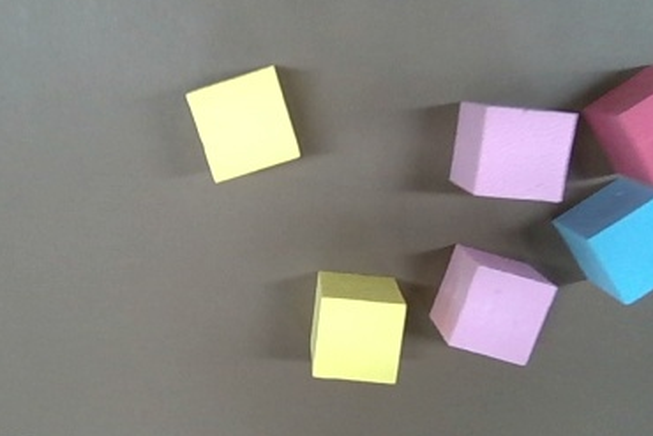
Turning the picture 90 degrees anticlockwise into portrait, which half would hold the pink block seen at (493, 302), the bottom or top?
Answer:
top
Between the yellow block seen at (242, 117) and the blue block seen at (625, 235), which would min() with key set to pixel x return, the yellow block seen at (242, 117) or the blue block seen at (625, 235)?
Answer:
the yellow block
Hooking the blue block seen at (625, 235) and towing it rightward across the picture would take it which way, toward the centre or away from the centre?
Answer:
away from the centre
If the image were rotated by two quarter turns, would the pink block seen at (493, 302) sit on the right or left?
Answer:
left
